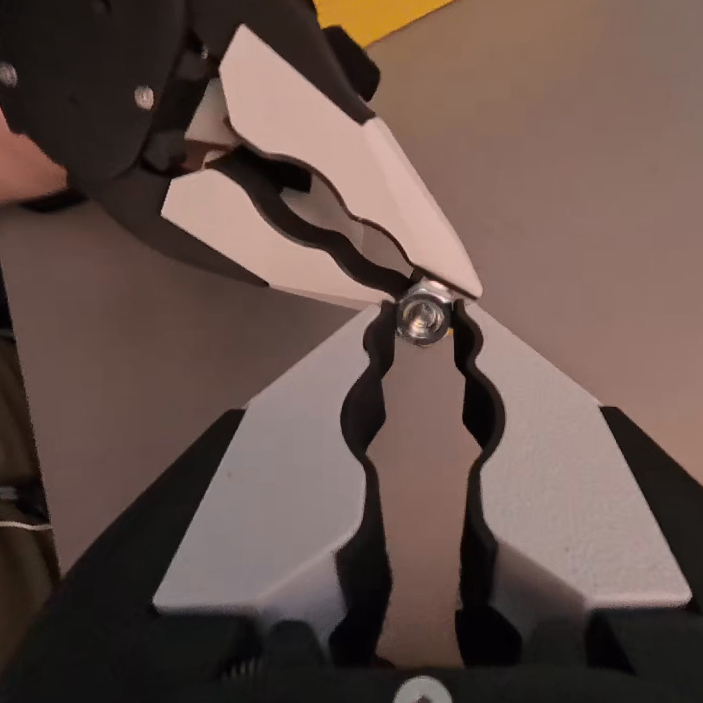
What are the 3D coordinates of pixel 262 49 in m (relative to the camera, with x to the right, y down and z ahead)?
(-0.022, -0.082, 0.146)

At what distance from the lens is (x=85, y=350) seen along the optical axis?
40.2 cm

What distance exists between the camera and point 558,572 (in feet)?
0.207

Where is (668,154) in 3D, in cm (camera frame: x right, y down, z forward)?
(18.4, -11.4, 27.3)

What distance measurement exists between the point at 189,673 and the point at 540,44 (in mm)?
367

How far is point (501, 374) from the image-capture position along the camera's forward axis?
0.328ft

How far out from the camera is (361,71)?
175 mm

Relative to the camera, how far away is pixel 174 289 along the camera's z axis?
38.3 cm

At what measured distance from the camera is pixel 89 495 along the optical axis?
380mm

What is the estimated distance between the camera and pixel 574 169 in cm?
29.2

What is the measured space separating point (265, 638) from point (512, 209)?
290 millimetres

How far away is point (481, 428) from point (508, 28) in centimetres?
32.2

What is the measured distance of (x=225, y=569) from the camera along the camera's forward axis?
0.233 ft

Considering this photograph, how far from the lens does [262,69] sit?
0.148 m

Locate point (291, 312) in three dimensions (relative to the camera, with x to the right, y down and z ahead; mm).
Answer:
(-35, -25, 347)
